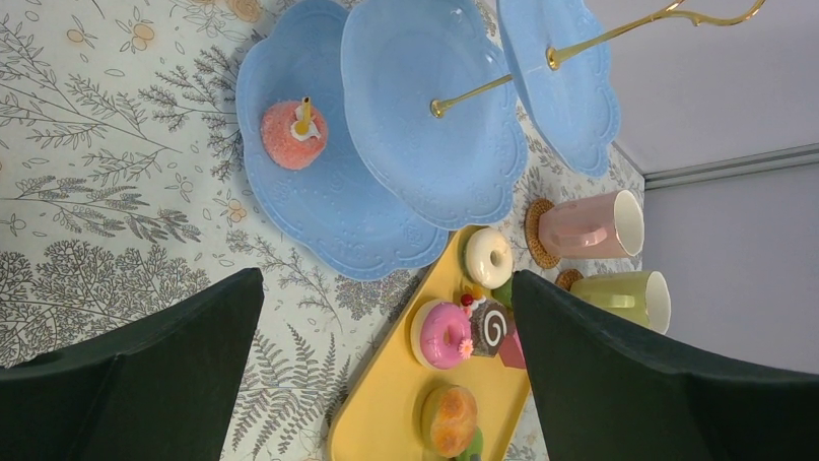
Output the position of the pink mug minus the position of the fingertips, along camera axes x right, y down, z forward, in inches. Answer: (9.3, -0.5, 14.5)
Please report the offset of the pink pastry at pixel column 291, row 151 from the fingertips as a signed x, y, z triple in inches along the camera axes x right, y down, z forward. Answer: (-3.1, -2.9, 7.5)
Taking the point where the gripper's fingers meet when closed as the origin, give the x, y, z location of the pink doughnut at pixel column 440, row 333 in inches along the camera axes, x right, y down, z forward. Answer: (1.9, 3.4, 10.5)
